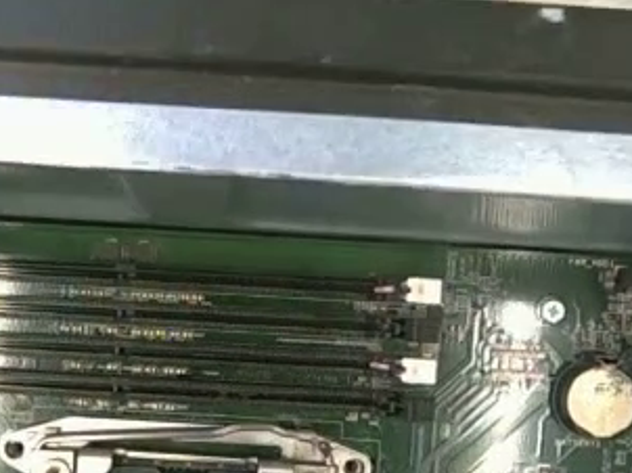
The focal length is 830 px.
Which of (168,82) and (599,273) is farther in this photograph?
(599,273)

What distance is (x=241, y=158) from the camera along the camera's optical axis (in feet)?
0.270

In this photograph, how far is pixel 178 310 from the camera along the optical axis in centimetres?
22.6

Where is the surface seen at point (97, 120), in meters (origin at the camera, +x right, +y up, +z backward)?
(-0.021, 0.011, -0.081)

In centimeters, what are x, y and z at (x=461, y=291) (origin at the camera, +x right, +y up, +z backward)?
(4.0, -1.6, -23.9)

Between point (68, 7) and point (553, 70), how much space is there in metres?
0.047

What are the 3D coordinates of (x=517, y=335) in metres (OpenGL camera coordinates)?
(0.056, -0.028, -0.240)

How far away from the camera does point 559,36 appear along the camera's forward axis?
0.281 ft

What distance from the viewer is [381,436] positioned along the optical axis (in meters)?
0.232

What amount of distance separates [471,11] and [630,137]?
0.020 metres

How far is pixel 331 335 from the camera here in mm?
231

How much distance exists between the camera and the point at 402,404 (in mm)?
218

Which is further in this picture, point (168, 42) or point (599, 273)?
point (599, 273)

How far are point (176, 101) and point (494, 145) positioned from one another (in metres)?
0.032

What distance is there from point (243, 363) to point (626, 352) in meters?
0.109

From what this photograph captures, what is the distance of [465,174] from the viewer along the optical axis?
0.279 feet

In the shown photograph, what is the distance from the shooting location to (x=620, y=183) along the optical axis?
8.7 cm

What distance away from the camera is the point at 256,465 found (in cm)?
22.2

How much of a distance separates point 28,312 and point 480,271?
0.416 ft

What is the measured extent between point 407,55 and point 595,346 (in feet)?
0.589

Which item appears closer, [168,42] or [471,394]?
[168,42]
